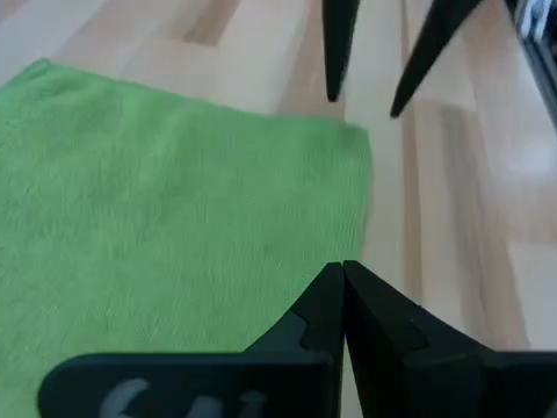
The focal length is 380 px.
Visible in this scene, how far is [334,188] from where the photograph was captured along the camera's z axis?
0.616 ft

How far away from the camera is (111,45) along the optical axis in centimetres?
24.5

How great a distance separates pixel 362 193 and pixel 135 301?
114 mm

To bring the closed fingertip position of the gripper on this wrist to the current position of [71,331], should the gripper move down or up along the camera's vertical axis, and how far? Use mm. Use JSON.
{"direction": "down", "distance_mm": 24}

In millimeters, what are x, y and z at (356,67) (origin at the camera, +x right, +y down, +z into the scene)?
(54, -97, 255)

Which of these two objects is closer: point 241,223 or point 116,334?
point 116,334

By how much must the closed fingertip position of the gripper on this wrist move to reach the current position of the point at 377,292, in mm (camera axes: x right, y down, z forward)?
(4, -2, -27)

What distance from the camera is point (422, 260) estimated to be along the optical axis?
0.546 ft

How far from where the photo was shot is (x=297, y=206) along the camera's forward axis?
0.179 metres

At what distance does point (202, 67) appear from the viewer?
0.239 meters

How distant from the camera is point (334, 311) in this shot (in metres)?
0.072

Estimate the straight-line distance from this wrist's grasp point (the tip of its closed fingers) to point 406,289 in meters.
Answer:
0.063

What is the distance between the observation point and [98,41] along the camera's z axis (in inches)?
9.74

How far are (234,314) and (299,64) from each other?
176 mm

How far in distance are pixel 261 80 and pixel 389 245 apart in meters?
0.132

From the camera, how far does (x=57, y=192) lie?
0.175 metres

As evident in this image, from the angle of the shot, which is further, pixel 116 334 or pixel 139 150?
pixel 139 150

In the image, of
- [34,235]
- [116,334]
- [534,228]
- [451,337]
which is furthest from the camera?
[534,228]

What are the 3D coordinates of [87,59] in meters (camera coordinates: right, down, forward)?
(-0.115, -0.090, 0.235)

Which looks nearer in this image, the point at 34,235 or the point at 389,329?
the point at 389,329

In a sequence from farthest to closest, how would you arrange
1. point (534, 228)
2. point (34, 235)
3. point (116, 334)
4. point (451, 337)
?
point (534, 228) → point (34, 235) → point (116, 334) → point (451, 337)

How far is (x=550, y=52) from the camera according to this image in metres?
0.293

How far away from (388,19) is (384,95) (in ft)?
0.349

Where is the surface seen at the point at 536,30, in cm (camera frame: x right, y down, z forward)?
(22.2, -15.3, 30.5)

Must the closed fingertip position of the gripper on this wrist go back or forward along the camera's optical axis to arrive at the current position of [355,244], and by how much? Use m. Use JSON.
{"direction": "forward", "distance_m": 0.060}
